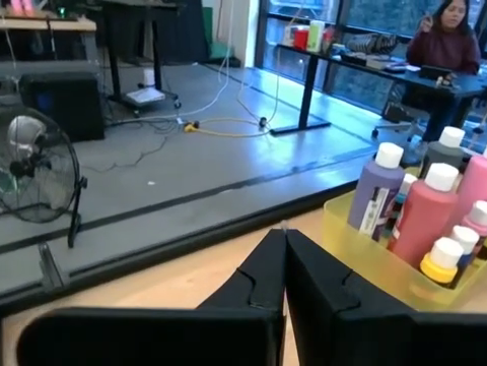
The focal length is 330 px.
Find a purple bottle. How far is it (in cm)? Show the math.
Pixel: (383, 174)
Edges: (360, 232), (394, 145)
Size in pixels = sqrt((394 - 360)^2 + (232 - 145)^2) = 93 px
Real size: about 11.7 cm
Distance = focal length * real size / size in pixels = 330 * 11.7 / 93 = 41.5 cm
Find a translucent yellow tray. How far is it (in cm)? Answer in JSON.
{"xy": [364, 254], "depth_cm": 40.1}
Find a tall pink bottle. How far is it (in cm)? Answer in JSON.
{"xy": [429, 203], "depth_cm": 34.9}
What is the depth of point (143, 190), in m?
2.074
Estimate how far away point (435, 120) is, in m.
2.345
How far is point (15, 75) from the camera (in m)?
2.283
